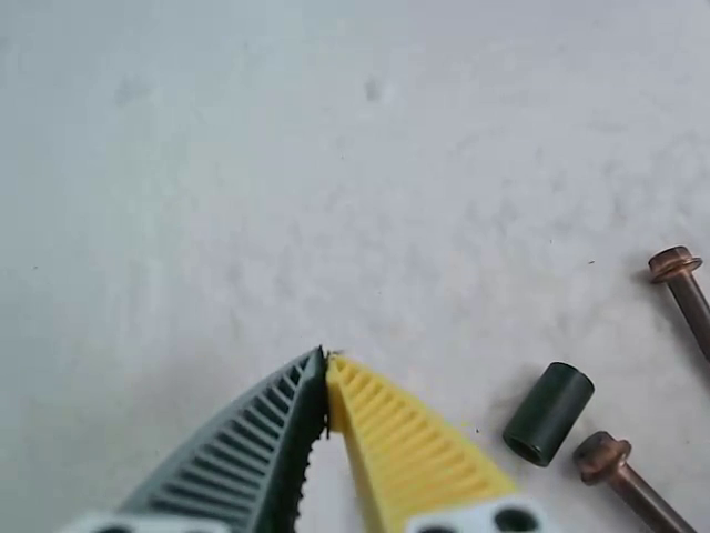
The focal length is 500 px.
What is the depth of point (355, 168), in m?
0.25
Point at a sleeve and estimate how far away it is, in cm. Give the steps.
Location: (547, 411)
Edge pixels: (520, 455), (575, 369)
Span in pixels = sqrt((575 - 520)**2 + (455 - 369)**2) = 102 px
Physical span ~ 3.8 cm
Depth = focal length * physical span / span in pixels = 500 * 3.8 / 102 = 18.6 cm
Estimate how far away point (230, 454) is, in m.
0.09
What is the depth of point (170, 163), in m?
0.26
